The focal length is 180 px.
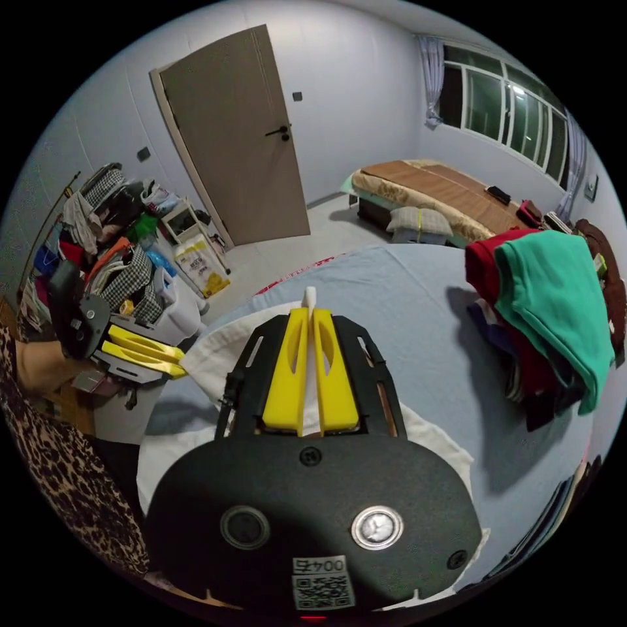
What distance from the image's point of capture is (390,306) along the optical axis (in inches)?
11.85

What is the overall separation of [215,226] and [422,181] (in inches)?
79.35

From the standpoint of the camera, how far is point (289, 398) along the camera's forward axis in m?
0.067

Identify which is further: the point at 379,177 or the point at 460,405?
the point at 379,177

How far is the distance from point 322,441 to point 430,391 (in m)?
0.245

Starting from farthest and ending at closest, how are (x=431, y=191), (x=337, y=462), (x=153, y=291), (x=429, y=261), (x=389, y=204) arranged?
1. (x=389, y=204)
2. (x=431, y=191)
3. (x=153, y=291)
4. (x=429, y=261)
5. (x=337, y=462)

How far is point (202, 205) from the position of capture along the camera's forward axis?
141.0cm

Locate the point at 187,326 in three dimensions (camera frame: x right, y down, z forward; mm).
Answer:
(-777, 49, 960)

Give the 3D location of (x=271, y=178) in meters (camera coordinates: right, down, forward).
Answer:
(-0.378, -1.226, 1.296)

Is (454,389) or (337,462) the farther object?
(454,389)

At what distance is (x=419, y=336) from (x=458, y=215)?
1.173 meters

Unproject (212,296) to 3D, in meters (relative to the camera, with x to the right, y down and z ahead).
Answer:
(-0.961, -0.214, 1.557)

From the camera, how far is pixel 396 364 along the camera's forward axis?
251mm

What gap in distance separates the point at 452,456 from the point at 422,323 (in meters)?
0.215

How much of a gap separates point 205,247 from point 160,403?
1.315 metres

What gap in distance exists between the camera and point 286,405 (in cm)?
6.5

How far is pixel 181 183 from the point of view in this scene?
1.137 metres

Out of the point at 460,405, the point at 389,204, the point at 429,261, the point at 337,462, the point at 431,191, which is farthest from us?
the point at 389,204

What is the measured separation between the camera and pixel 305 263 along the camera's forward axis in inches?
61.79

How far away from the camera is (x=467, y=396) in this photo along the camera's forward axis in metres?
0.204

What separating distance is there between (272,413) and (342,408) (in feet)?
0.088

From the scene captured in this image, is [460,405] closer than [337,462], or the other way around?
[337,462]

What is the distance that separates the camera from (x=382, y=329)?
0.924 feet
